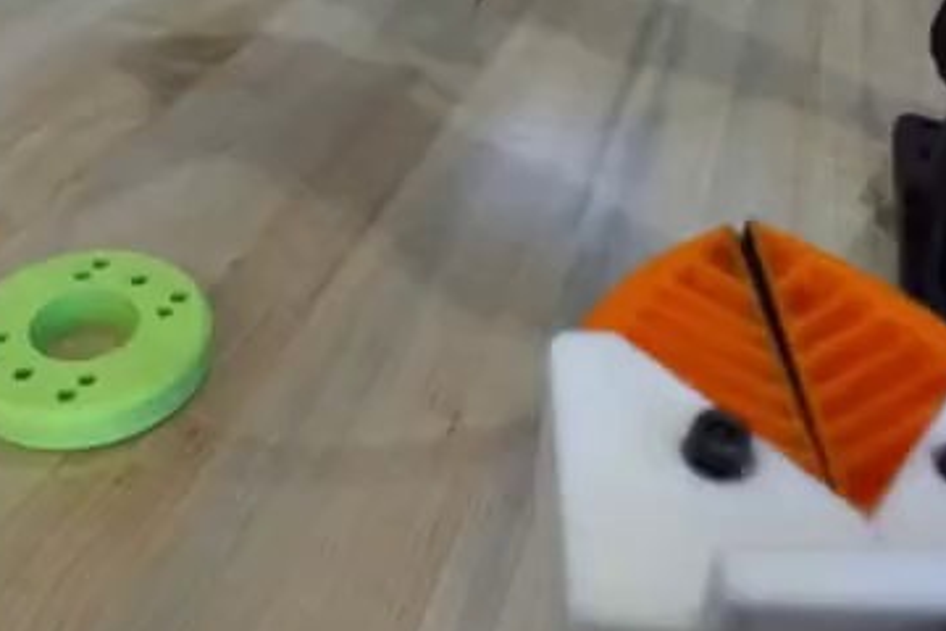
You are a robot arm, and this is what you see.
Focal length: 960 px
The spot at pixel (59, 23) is 0.0 cm above the table.
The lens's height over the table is 28.0 cm.
